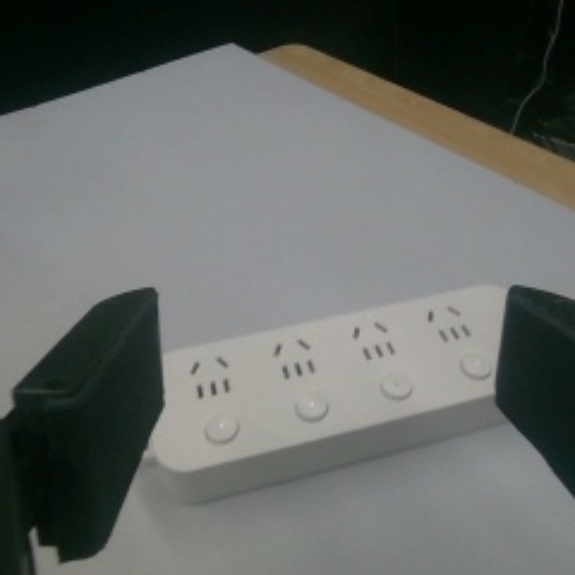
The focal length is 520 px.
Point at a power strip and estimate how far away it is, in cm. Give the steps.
Position in the image: (298, 401)
Endpoints: (319, 322), (348, 461)
Size in the image = √((348 − 319)² + (461 − 322)²) = 142 px
Actual size ≈ 6.9 cm
Depth = focal length × actual size / size in the image = 520 × 6.9 / 142 = 25.3 cm
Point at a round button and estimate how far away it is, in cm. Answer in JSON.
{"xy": [224, 425], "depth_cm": 23.1}
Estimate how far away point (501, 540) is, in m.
0.226
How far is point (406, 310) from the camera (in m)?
0.279
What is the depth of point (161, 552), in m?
0.225
